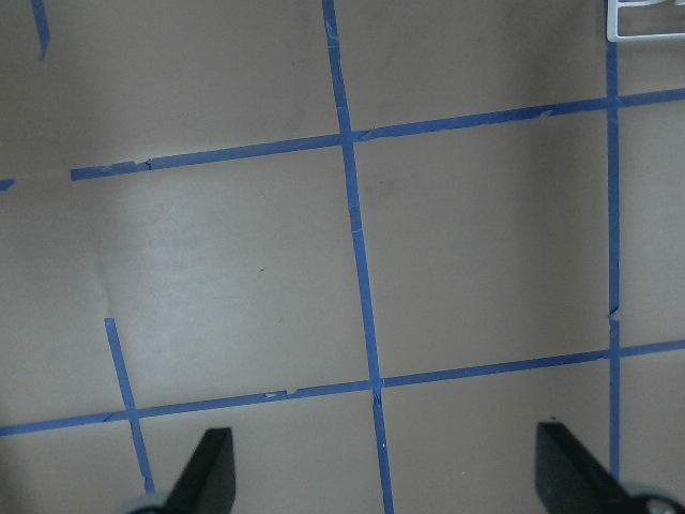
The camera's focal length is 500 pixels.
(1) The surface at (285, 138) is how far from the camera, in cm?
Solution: It's roughly 44 cm from the lens.
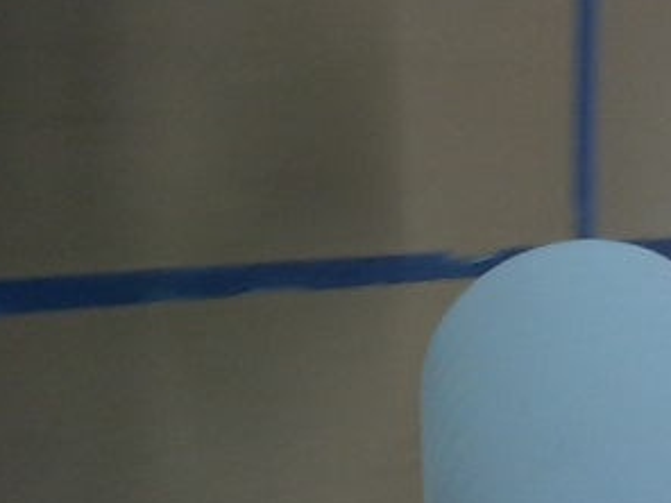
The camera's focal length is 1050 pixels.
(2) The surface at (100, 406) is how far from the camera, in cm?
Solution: It's roughly 32 cm from the lens.
